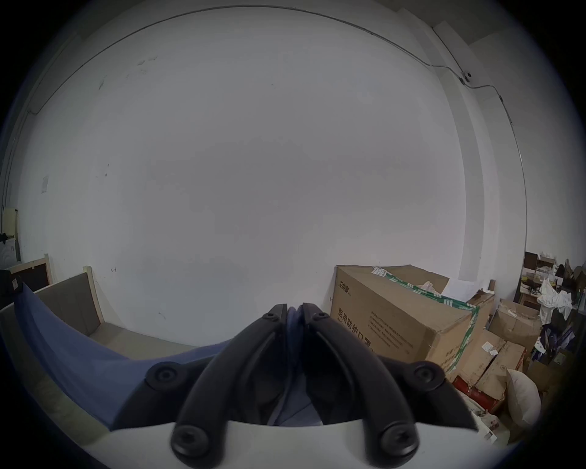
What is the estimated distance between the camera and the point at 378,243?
881 mm

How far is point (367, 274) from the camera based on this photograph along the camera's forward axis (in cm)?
74.9

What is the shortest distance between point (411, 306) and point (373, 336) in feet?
0.58

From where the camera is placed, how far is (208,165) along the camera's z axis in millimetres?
683

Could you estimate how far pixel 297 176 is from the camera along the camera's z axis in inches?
30.00

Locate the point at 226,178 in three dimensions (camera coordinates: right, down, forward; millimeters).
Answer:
(-292, -248, 707)

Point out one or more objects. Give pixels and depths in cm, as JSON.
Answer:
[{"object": "plain white wall", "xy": [253, 158], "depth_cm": 71.8}]

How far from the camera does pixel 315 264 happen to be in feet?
2.71

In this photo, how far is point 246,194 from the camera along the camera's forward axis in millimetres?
731

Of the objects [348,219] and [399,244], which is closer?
[348,219]

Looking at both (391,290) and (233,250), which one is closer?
(391,290)

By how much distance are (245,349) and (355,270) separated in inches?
32.28

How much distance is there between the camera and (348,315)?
2.242 feet

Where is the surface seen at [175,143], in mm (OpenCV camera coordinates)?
(-562, -438, 635)

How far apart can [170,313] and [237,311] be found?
38.4cm

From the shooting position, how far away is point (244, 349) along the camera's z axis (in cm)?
6.2

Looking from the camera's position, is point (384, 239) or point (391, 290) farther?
point (384, 239)

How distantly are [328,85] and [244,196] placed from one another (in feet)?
2.57
